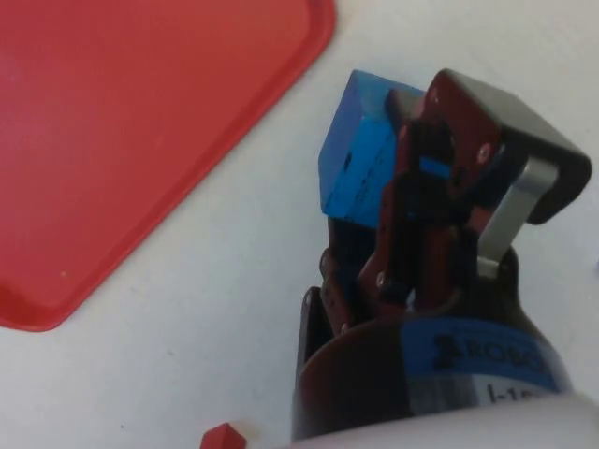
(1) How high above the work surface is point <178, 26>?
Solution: Approximately 0 mm.
